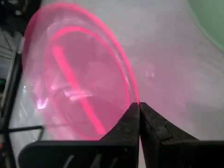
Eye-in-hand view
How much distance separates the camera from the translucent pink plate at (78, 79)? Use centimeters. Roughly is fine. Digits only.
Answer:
18
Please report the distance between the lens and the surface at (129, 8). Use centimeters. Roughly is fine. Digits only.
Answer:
20
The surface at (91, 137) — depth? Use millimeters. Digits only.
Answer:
166
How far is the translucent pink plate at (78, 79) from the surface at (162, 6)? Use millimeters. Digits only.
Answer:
123
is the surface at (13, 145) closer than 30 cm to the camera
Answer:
No
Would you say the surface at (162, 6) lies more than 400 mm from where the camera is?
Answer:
No
